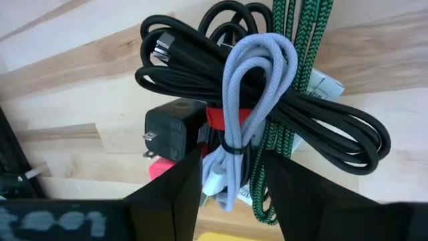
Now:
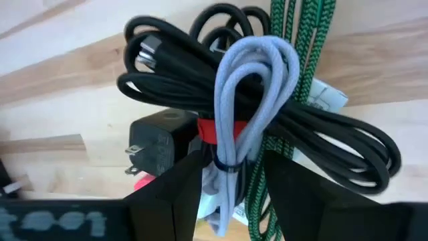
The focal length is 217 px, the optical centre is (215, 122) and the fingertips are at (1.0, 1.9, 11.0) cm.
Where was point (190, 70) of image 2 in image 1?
[200, 64]
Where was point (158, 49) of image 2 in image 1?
[171, 45]
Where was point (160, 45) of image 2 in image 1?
[174, 42]
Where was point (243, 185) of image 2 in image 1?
[248, 167]
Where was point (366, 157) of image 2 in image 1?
[359, 141]
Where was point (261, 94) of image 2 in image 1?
[263, 85]
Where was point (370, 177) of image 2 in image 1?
[362, 159]
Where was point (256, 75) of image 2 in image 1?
[259, 69]
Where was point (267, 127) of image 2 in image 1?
[270, 114]
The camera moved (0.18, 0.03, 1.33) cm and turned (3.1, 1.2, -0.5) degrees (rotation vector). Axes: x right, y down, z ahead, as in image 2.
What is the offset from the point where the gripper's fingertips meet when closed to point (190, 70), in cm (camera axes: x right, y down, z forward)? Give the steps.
Match in image 1: (200, 64)
Lens distortion: small
Corrected for the turn = (200, 64) rotated by (-3.1, -1.2, 0.5) degrees = (196, 76)
Disparity in x = 196 − 190 = 6 px, too small to triangulate
Estimated depth ≈ 9.4 cm
Right of the camera = (x − centre x) × depth ÷ focal length = (190 − 215) × 9.4 ÷ 217 = -1.1 cm
Down from the camera = (y − centre y) × depth ÷ focal length = (70 − 122) × 9.4 ÷ 217 = -2.3 cm
From the fingertips = (right, down, depth) − fingertips = (-1.1, -2.3, 9.4) − (1.0, 1.9, 11.0) = (-2.1, -4.2, -1.6) cm
Would the fingertips close on that exact spot? no
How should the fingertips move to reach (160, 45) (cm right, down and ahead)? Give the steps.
Match in image 1: (174, 42)
Lens distortion: small
Corrected for the turn = (174, 42) rotated by (-3.1, -1.2, 0.5) degrees = (171, 54)
Disparity in x = 171 − 160 = 11 px
Pixels from centre = 171 − 215 = -44 px
Depth = (focal length × move right − pixels from centre × move ahead) ÷ disparity = (217 × 0.18 − (-44) × 1.33) ÷ 11 = (39.06 − (-58.52)) ÷ 11 = 97.58 ÷ 11 = 8.9 cm
Right of the camera = (x − centre x) × depth ÷ focal length = (160 − 215) × 8.9 ÷ 217 = -2.3 cm
Down from the camera = (y − centre y) × depth ÷ focal length = (45 − 122) × 8.9 ÷ 217 = -3.2 cm
From the fingertips = (right, down, depth) − fingertips = (-2.3, -3.2, 8.9) − (1.0, 1.9, 11.0) = (-3.3, -5.1, -2.1) cm
Would the fingertips close on that exact spot? no
